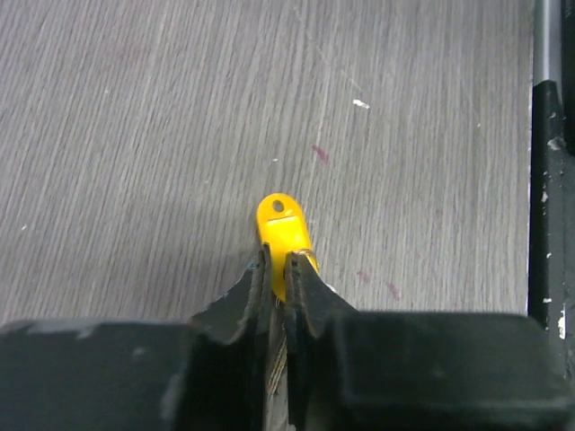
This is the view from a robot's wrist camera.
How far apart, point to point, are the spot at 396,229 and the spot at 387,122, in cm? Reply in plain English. distance from the spot at 396,229 to the spot at 387,122 is roughly 5.5 centimeters
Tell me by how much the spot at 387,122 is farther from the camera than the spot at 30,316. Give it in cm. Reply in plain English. Depth-wise, the spot at 387,122 exceeds the spot at 30,316 by 3.8 centimeters.
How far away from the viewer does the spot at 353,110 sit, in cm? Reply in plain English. Seen from the camera, the spot at 353,110 lies at a depth of 17.6 centimeters.
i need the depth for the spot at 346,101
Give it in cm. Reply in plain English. Measured from the camera, the spot at 346,101 is 17.7 centimeters away.
